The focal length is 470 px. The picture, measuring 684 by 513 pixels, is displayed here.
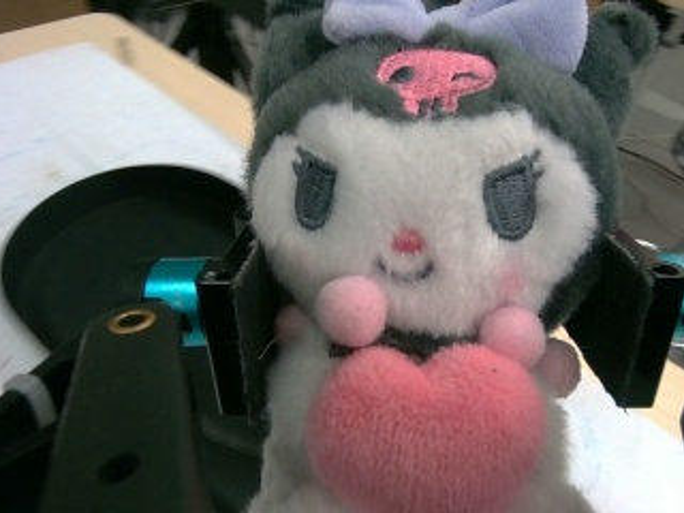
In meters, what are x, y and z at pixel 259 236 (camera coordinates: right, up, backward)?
(-0.015, 0.004, -0.090)

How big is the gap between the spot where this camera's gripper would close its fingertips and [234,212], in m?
0.268

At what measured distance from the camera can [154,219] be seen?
0.350 m

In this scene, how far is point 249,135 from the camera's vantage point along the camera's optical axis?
0.433 m

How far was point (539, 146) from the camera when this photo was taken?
0.249ft

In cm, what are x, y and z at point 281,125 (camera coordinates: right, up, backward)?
(-1.1, 2.4, -8.5)

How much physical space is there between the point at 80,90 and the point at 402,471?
1.628 feet

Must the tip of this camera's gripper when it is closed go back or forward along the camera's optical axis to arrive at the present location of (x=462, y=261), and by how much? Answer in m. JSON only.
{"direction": "back", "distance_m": 0.034}

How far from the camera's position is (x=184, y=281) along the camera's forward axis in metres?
0.087

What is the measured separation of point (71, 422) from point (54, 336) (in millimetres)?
266

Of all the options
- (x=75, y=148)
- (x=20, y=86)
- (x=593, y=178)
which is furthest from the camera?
(x=20, y=86)

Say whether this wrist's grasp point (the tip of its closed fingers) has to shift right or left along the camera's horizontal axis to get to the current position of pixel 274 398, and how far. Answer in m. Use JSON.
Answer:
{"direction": "left", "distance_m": 0.031}

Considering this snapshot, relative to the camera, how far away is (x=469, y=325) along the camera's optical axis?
0.080 metres

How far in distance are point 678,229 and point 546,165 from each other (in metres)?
1.729

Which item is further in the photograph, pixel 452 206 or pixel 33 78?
pixel 33 78

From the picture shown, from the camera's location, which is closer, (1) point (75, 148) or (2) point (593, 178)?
(2) point (593, 178)

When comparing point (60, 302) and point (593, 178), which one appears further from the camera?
point (60, 302)

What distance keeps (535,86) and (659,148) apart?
81.41 inches

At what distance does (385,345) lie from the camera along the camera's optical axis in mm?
81

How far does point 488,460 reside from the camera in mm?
62

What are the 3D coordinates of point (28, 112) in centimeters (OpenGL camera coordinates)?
(-26.7, 12.4, -42.2)

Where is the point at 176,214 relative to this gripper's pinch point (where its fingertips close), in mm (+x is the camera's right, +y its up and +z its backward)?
(-140, 37, -244)

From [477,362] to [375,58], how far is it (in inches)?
2.18

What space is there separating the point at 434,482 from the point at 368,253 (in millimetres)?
37

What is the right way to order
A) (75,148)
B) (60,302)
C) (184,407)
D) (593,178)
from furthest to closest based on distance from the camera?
1. (75,148)
2. (60,302)
3. (593,178)
4. (184,407)

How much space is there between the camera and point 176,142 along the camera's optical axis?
415 millimetres

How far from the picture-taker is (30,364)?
10.78 inches
